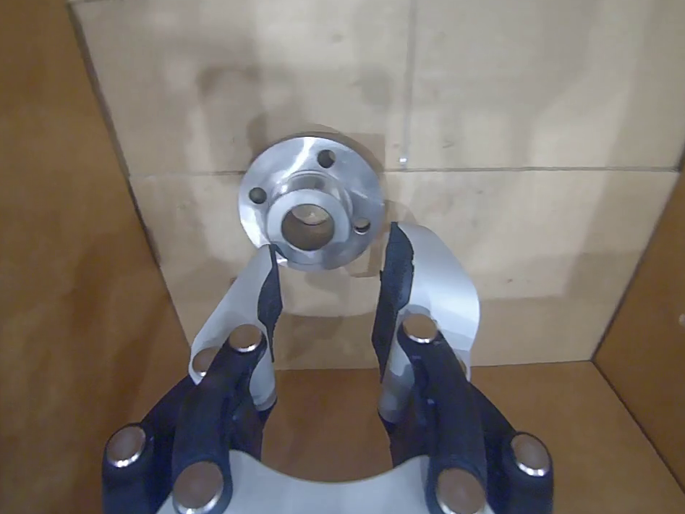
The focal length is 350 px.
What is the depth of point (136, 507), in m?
0.06
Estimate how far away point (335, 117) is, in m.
0.14
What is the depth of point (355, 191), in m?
0.14
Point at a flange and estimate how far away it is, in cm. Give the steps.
Location: (309, 196)
Edges: (252, 163), (371, 242)
Apparent size = √((371 − 252)² + (242 − 163)²) = 143 px
Actual size ≈ 5.7 cm
Distance from the camera = focal length × actual size ÷ apparent size = 350 × 5.7 ÷ 143 = 14.0 cm
